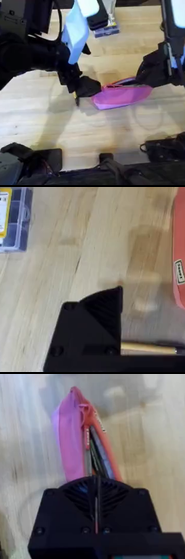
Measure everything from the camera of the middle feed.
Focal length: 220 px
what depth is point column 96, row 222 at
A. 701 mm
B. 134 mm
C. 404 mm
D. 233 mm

C

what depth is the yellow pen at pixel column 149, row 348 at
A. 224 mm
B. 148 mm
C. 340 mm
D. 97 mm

C

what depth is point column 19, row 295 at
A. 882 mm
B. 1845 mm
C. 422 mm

C

